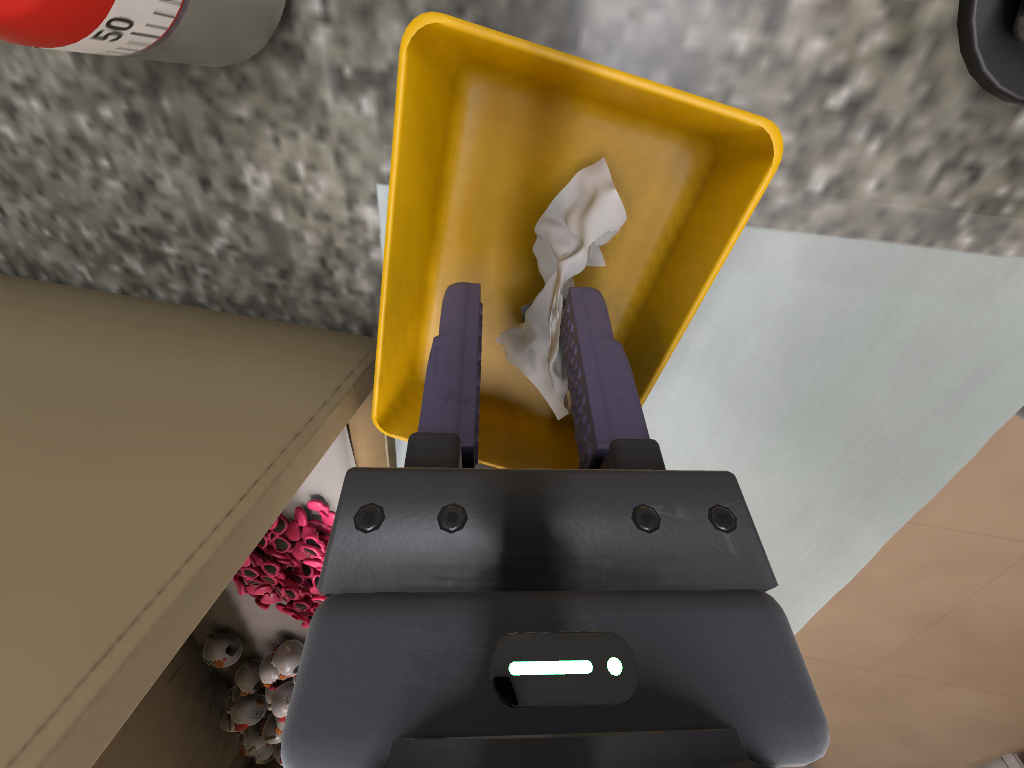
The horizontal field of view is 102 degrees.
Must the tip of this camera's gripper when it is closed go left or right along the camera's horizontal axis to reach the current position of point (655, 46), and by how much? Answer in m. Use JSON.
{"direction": "right", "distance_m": 0.034}

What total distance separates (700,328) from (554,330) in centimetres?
5.6

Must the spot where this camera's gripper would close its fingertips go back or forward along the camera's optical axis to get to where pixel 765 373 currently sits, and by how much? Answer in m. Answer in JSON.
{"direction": "forward", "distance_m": 0.025}

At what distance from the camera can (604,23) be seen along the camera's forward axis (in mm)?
106

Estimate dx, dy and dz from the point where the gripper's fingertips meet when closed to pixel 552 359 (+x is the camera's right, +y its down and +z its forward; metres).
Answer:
(0.010, 0.017, 0.003)

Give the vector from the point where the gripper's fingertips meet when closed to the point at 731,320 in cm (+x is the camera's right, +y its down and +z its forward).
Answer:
(7.3, 0.2, 1.6)

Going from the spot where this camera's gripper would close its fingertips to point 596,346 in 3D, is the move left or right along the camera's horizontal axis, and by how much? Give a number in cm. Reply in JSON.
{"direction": "right", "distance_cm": 1.8}

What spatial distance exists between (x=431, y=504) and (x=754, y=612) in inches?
1.97

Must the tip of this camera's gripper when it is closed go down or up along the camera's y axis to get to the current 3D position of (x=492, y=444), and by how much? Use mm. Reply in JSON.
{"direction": "down", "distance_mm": 47}

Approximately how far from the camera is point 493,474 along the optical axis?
71 millimetres

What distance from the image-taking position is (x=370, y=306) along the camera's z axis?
0.161 m

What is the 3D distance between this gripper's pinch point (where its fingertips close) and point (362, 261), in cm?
6.6

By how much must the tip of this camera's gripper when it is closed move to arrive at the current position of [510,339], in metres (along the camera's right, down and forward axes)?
(-0.004, 0.009, 0.012)

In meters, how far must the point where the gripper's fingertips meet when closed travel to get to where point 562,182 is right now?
0.039

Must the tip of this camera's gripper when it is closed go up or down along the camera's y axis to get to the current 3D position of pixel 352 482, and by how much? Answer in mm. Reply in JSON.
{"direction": "down", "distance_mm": 41}

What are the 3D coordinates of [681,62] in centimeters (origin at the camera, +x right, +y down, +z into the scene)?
(4.5, -8.4, 10.8)

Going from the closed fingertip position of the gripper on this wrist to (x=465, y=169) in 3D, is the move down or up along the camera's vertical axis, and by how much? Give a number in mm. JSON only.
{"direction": "up", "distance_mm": 42}

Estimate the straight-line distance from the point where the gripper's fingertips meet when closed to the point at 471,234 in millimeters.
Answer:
32

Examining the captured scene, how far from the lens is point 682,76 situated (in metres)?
0.110

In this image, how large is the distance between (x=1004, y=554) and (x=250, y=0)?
1901 mm
